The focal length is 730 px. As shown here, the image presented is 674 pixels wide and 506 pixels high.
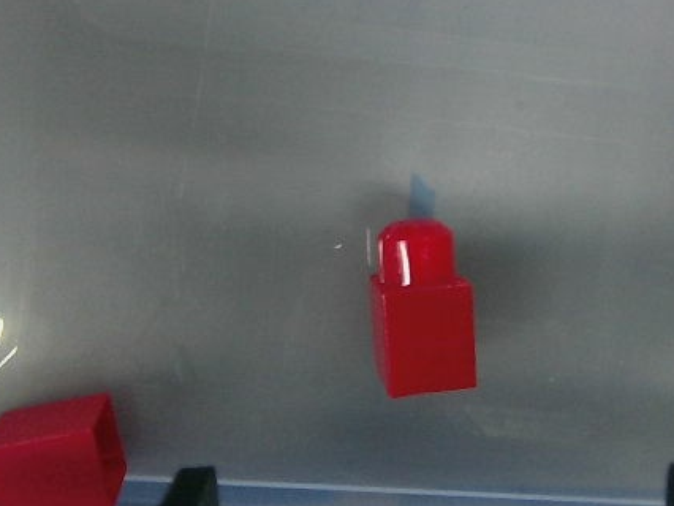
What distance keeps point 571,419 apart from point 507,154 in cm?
11.4

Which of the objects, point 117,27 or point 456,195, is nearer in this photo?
point 117,27

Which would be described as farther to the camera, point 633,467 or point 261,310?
point 633,467

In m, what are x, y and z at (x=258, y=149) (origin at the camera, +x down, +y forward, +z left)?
(-0.038, 0.266, 0.028)

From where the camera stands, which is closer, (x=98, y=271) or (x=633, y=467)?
(x=98, y=271)

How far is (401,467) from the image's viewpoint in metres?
0.296

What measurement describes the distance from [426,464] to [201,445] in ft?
0.289

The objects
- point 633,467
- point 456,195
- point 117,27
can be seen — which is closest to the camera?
point 117,27

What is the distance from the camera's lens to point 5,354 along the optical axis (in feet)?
0.889

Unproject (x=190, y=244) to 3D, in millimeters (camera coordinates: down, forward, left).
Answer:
(-3, 270, 53)

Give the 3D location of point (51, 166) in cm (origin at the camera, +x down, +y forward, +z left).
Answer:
(-3.0, 26.0, 9.9)

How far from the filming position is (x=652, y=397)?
0.990ft

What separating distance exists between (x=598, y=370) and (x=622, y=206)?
2.69 inches

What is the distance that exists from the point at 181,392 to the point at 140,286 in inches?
1.68

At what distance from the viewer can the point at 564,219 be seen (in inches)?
11.14

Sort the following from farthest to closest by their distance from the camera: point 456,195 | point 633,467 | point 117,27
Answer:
point 633,467 → point 456,195 → point 117,27

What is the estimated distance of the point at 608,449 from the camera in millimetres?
304

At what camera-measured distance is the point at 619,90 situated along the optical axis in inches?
10.83

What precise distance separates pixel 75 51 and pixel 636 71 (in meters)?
0.207

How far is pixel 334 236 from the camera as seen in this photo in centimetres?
27.5

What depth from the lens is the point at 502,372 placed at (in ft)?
0.960

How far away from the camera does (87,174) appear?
0.262 m

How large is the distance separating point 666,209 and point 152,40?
207 millimetres
